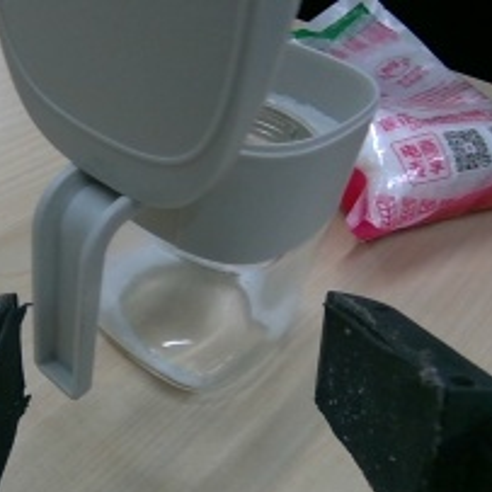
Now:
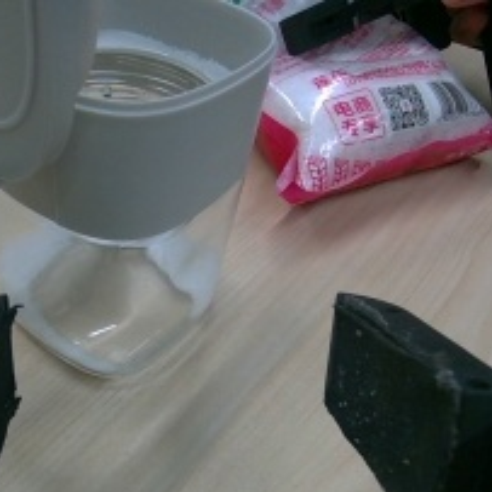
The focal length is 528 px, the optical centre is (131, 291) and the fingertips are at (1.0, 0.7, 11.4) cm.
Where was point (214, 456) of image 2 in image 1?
[296, 470]
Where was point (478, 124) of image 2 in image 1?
out of view
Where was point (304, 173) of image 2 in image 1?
[373, 210]
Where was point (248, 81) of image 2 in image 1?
[355, 130]
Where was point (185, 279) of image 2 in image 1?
[265, 304]
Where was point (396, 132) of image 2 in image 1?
[460, 173]
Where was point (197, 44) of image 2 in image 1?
[308, 96]
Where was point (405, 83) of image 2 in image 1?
[467, 128]
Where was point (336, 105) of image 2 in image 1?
[404, 147]
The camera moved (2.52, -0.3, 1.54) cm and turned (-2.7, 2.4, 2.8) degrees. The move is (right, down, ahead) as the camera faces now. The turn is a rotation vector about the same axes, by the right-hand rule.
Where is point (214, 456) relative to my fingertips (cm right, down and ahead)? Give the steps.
Match in image 1: (296, 470)
Lens distortion: small
With the camera's turn undone = (296, 470) rotated by (2.7, -2.4, -2.8) degrees = (278, 433)
Parallax in x = 278 - 214 = 64 px
Pixels from centre = 278 - 131 = 147 px
Depth = (focal length * move right - pixels from centre * move ahead) / parallax = (528 * 2.52 - 147 * 1.54) / 64 = (1330.56 - 226.38) / 64 = 1104.18 / 64 = 17.3 cm
Right of the camera = (x - centre x) * depth / focal length = (214 - 131) * 17.3 / 528 = 2.7 cm
Down from the camera = (y - centre y) * depth / focal length = (456 - 291) * 17.3 / 528 = 5.4 cm
From the fingertips = (right, down, depth) - fingertips = (2.7, 5.4, 17.3) - (1.0, 0.7, 11.4) = (1.7, 4.7, 5.9) cm
Is that point where the fingertips would close? no
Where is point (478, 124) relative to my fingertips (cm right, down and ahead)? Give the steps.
Match in image 1: out of view, so can't triangulate
Depth by eye: about 26.3 cm
Right of the camera: about 17.5 cm
Down from the camera: about -8.4 cm
From the fingertips = (right, down, depth) - fingertips = (17.5, -8.4, 26.3) - (1.0, 0.7, 11.4) = (16.5, -9.1, 14.9) cm
Is that point where the fingertips would close? no
